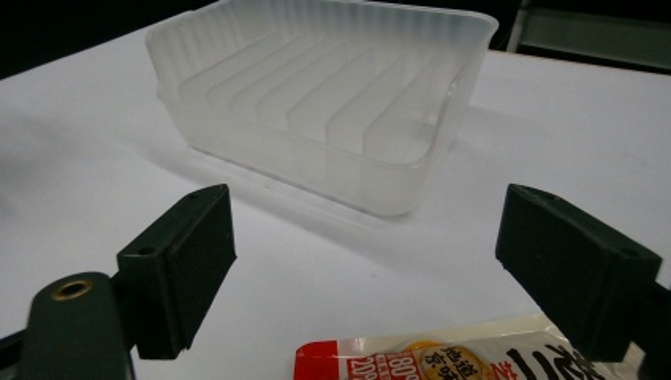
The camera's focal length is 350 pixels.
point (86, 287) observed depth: 0.06 meters
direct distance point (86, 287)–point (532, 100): 0.37 meters
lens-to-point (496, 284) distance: 0.19 meters
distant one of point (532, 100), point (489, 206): Point (532, 100)
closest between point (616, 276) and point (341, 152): Point (616, 276)
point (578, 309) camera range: 0.07 meters
